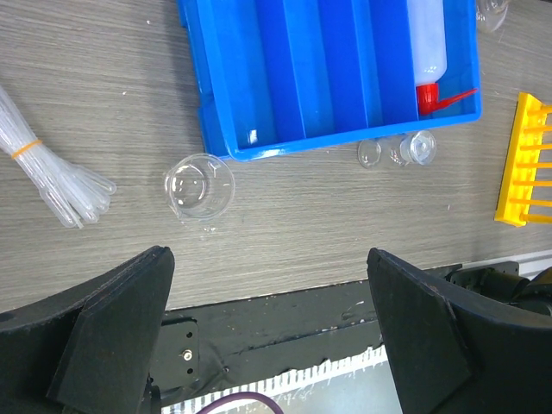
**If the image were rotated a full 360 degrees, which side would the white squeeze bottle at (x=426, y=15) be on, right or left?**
right

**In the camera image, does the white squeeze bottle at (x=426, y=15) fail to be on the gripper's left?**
yes

